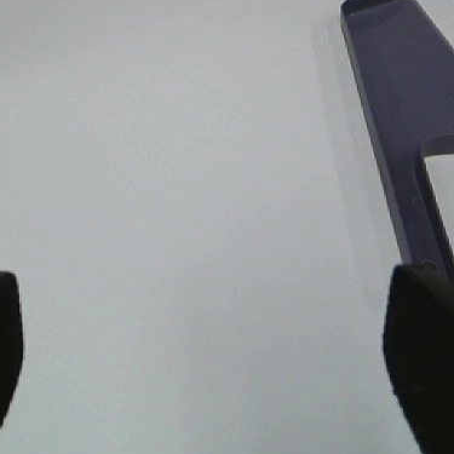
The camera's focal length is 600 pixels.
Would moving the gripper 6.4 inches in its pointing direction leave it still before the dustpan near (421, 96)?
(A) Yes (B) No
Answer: (A)
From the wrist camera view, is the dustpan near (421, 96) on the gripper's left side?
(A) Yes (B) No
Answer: (B)
